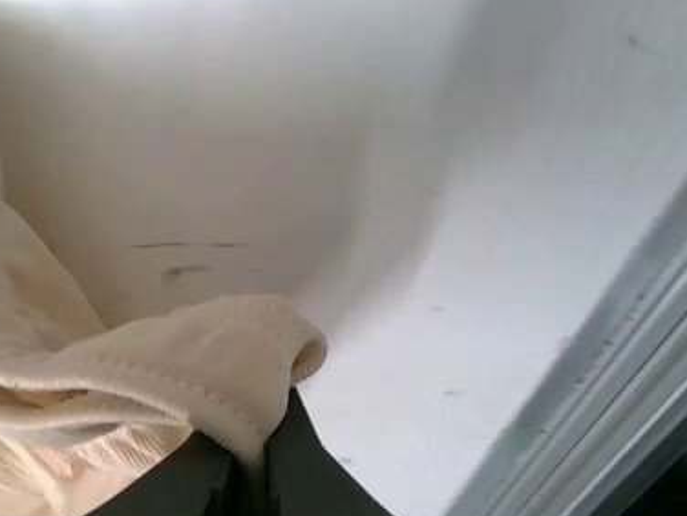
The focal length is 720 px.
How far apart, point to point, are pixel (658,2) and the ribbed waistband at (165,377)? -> As the crow flies, pixel (658,2) to the ribbed waistband at (165,377) is 14.0 cm.
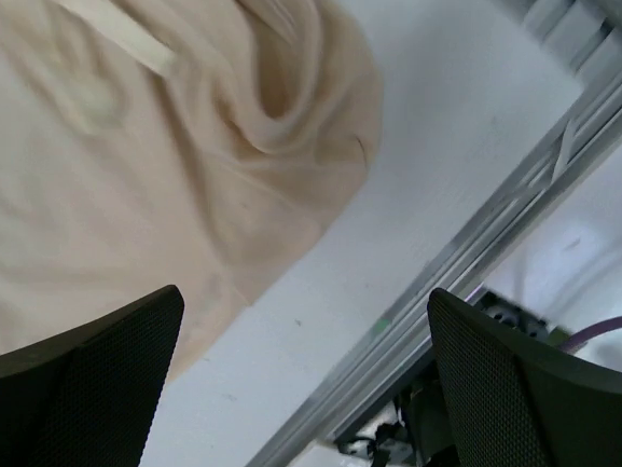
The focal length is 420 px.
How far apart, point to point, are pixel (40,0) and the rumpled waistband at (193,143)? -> As the crow flies, pixel (40,0) to the rumpled waistband at (193,143) is 8.4 cm.
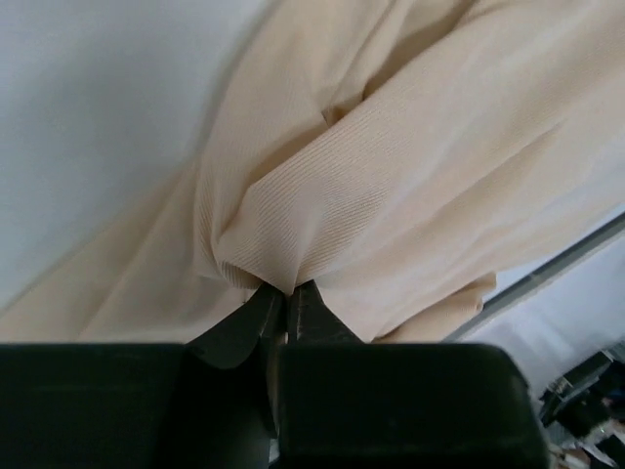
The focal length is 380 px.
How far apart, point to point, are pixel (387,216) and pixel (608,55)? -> As the crow flies, pixel (387,216) to pixel (608,55) is 12.3 cm.
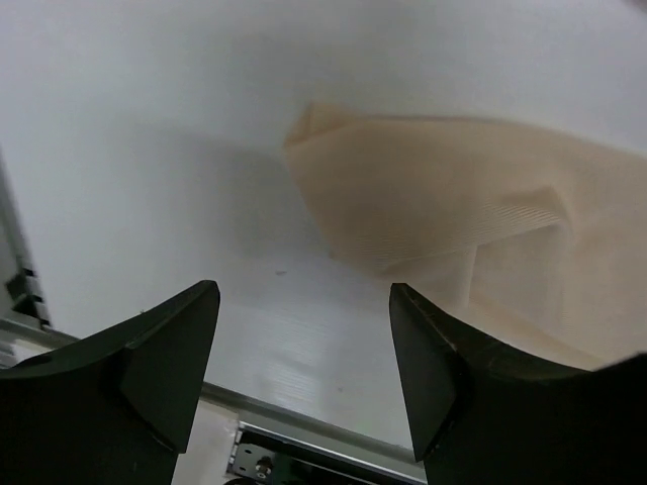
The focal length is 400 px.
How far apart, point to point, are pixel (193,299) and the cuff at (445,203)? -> As the crow flies, pixel (193,299) to the cuff at (445,203) is 10.6 cm.
